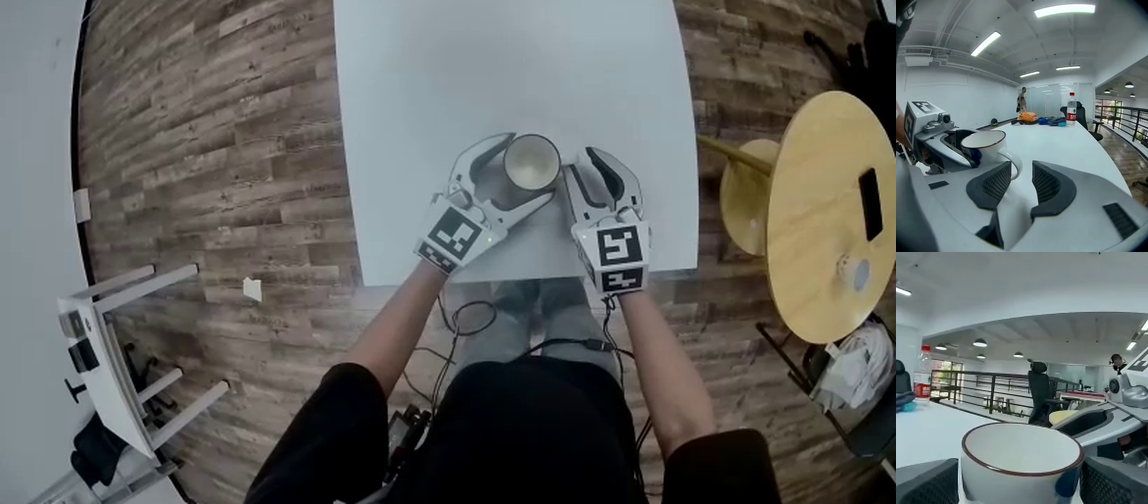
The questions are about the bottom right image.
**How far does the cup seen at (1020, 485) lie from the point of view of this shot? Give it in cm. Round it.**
5

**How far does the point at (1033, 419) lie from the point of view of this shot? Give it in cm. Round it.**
163

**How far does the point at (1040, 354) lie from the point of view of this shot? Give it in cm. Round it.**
503

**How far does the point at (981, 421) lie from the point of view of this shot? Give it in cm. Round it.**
43

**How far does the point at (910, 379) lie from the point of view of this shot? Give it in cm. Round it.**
149

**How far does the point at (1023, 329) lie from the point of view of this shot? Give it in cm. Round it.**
458

